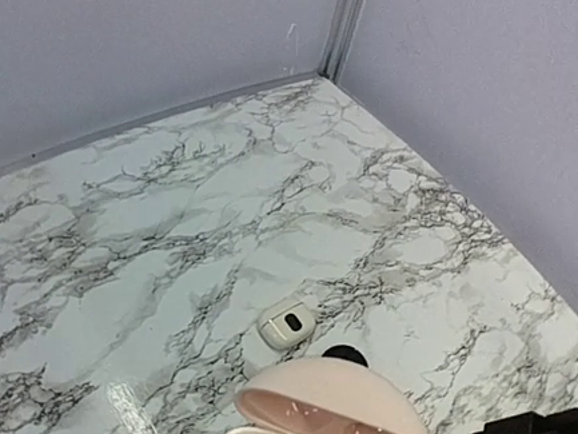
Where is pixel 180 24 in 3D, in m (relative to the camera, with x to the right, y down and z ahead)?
(-0.144, -0.269, 0.577)

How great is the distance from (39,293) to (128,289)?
9.7 centimetres

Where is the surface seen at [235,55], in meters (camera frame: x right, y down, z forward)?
(-0.081, -0.256, 0.680)

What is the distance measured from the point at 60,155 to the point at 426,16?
578 millimetres

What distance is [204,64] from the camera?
65.5 cm

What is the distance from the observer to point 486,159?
65.8 cm

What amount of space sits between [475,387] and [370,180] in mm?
311

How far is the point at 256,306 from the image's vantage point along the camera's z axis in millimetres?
456

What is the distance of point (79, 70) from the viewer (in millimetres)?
522

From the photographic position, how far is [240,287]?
18.38 inches

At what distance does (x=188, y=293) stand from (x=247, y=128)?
288 millimetres

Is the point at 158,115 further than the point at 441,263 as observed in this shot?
Yes

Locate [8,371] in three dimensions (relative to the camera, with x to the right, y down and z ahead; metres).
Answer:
(-0.264, 0.142, 0.349)

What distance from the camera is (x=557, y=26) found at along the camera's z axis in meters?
0.49

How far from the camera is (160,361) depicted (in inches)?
15.52

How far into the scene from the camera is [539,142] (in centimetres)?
57.4

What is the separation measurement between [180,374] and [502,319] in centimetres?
38.6

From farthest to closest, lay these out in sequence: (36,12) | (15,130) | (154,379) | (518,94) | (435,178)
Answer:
(435,178) → (518,94) → (15,130) → (36,12) → (154,379)

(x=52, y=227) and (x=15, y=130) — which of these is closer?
(x=52, y=227)

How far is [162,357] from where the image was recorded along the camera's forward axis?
39.7 centimetres

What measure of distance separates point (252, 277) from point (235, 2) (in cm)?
40.2

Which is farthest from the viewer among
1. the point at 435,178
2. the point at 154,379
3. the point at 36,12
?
the point at 435,178

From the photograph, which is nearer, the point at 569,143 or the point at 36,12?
the point at 36,12
